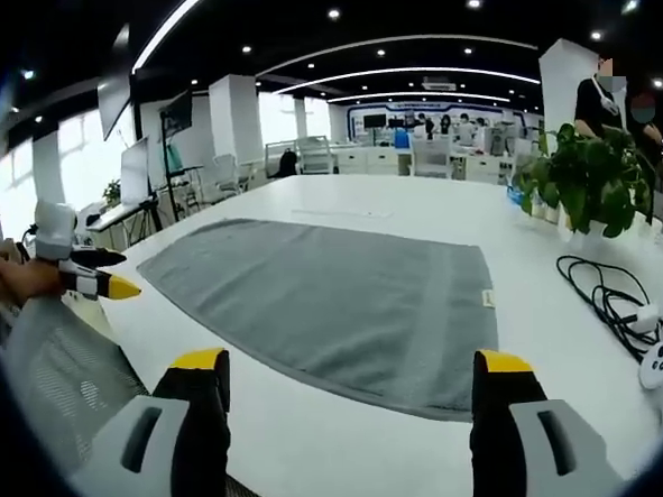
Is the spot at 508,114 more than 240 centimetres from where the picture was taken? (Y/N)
Y.
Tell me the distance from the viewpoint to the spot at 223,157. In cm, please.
Approximately 328.0 centimetres.
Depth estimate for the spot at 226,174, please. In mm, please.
I'd estimate 3316 millimetres.
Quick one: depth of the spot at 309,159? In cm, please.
Somewhere near 300.9 centimetres.
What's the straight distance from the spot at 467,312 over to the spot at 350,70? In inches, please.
~242.3 inches
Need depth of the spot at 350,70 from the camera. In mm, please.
Roughly 4553 millimetres.
